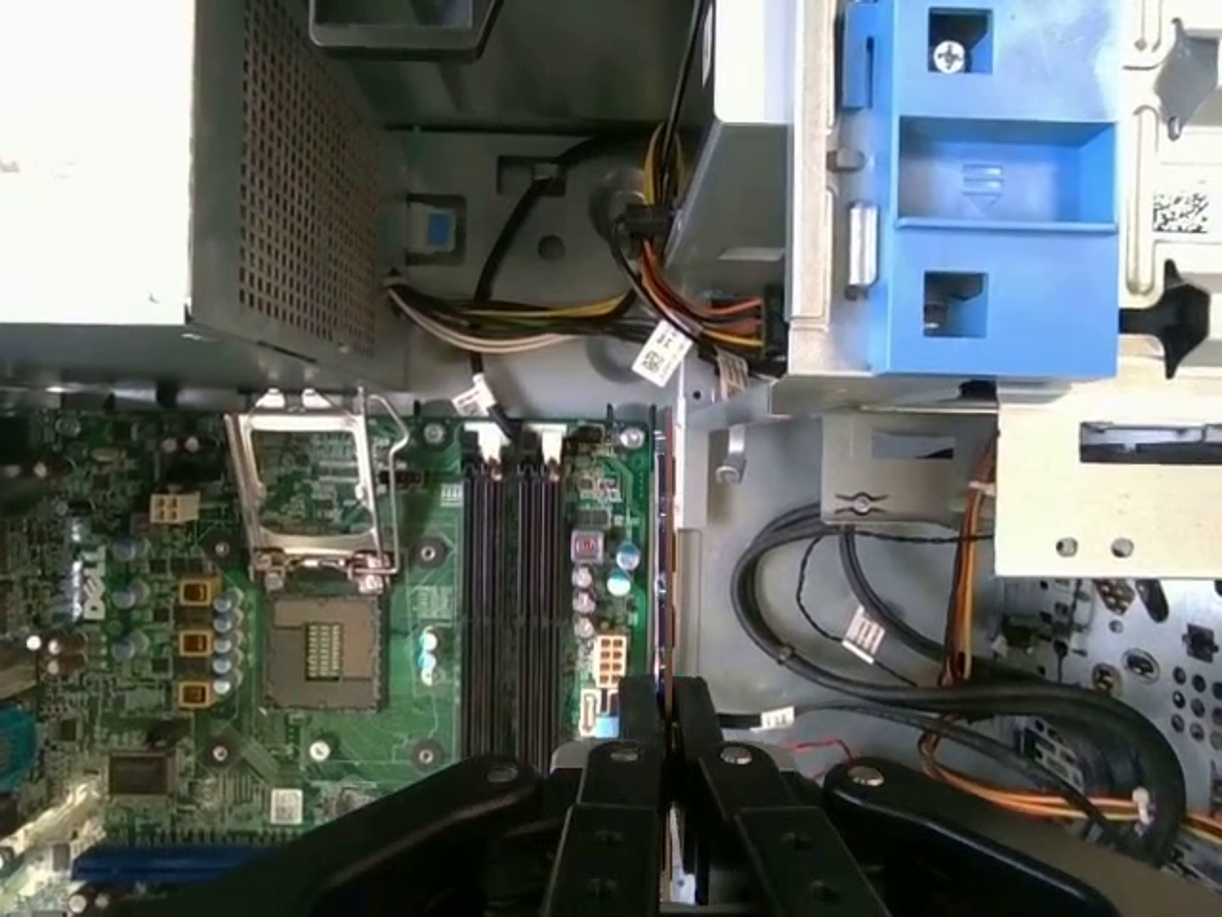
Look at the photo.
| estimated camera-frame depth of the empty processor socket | 274 mm |
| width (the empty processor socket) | 41 mm |
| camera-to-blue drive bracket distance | 128 mm |
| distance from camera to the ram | 267 mm |
